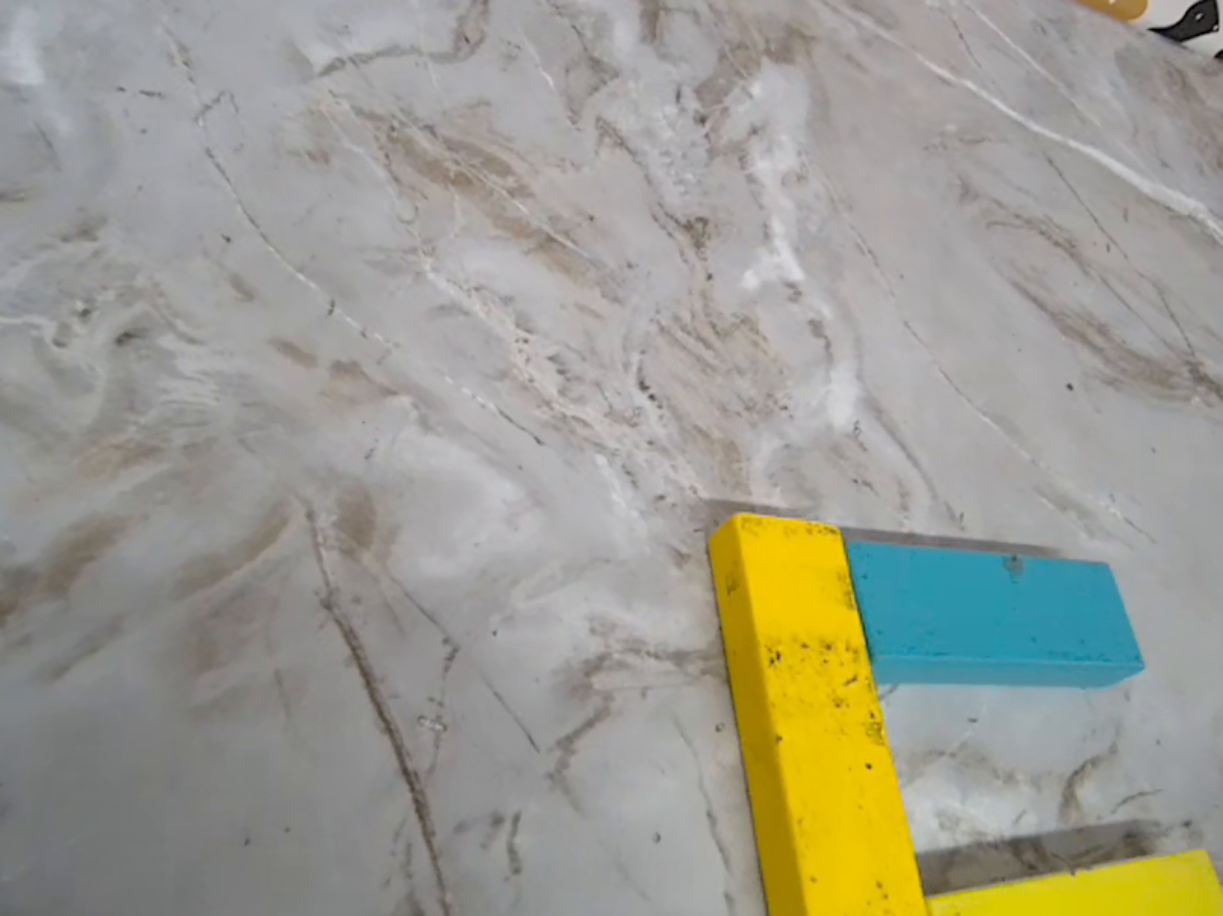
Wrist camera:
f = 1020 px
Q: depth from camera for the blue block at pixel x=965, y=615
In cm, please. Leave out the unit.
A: 25.0
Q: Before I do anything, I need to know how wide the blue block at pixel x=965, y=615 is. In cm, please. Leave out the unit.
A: 3.1
